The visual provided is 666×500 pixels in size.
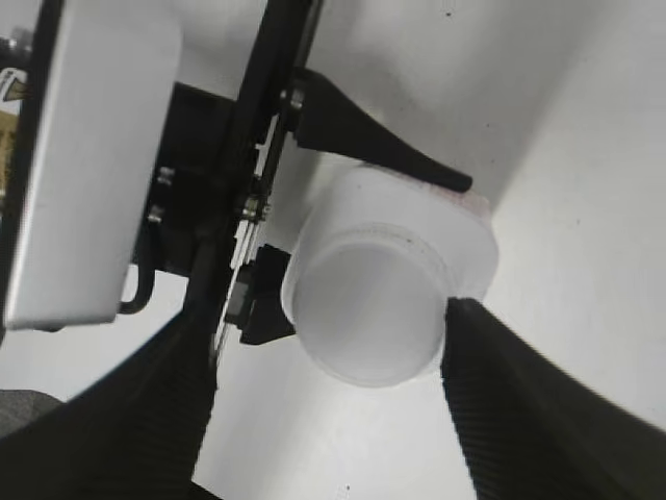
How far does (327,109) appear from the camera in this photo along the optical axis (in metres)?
0.168

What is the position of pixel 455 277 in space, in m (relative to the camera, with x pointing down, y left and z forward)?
(0.013, -0.032, 0.137)

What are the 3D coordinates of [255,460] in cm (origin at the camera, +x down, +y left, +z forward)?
(13.2, 4.6, 29.6)

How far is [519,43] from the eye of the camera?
213 millimetres

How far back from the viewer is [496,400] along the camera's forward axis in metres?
0.089

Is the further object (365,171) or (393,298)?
(365,171)

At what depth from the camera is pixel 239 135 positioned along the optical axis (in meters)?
0.164

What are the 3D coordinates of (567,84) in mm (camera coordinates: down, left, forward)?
(-60, -95, 212)

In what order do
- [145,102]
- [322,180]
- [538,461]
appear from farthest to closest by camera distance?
1. [322,180]
2. [145,102]
3. [538,461]

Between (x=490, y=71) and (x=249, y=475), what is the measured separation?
25.3 centimetres

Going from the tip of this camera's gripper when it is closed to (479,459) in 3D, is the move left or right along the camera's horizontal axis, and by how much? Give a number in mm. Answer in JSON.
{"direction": "right", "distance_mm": 29}

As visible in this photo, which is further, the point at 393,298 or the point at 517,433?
the point at 393,298

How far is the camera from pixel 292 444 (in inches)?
11.28

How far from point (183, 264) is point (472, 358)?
0.350 ft

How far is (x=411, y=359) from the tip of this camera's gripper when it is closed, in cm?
2.0

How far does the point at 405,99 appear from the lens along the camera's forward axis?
0.758 ft

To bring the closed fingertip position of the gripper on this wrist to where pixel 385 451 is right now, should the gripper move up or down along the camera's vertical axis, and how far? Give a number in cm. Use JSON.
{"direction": "down", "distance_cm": 9.2}

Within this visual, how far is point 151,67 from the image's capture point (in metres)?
0.098

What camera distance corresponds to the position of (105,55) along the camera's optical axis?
0.094 meters

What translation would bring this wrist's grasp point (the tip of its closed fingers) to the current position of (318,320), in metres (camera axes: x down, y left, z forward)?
(-0.003, 0.003, 0.007)

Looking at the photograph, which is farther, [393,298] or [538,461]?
[393,298]

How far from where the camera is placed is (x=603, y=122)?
212mm

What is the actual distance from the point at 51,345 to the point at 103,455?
0.298 meters

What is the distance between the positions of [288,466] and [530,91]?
23.2 cm

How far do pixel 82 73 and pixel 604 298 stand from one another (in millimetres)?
219

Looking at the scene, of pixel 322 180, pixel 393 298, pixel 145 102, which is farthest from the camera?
pixel 322 180
